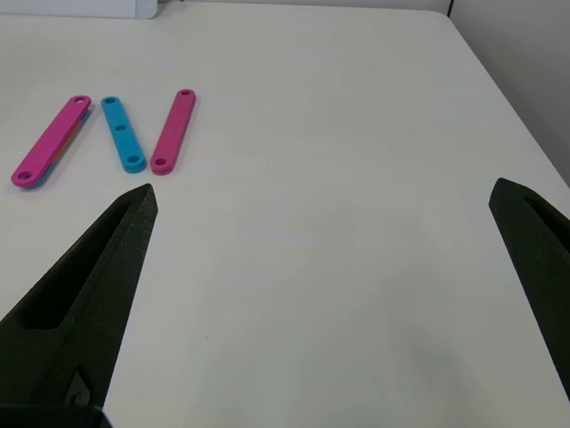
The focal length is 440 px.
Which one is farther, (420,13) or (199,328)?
(420,13)

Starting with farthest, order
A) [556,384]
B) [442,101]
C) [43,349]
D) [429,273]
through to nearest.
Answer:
1. [442,101]
2. [429,273]
3. [556,384]
4. [43,349]

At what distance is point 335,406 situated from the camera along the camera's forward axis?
0.705 feet

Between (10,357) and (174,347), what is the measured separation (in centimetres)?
17.2

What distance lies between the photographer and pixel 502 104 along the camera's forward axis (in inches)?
17.61

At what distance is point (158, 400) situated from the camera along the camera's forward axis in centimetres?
21.6

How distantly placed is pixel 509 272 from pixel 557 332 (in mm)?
205

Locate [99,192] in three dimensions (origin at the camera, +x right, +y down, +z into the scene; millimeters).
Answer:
(-140, -16, 332)

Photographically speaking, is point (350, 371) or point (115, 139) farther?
point (115, 139)

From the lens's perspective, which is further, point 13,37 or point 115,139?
point 13,37

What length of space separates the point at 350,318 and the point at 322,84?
29.1 cm

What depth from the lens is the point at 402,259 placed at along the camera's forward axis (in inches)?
11.33

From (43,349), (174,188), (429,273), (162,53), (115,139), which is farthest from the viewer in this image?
(162,53)

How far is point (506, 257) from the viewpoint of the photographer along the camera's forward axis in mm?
291

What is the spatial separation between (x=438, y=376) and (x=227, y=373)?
0.110 m

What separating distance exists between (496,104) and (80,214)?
404mm

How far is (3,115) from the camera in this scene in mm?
406

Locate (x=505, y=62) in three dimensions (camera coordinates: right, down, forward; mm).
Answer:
(287, -196, 561)

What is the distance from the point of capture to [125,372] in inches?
8.92

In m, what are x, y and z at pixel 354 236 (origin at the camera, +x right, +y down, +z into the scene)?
(0.048, 0.016, 0.302)

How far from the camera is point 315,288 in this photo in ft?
0.881

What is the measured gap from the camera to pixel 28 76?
463 mm

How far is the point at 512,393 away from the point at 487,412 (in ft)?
0.064
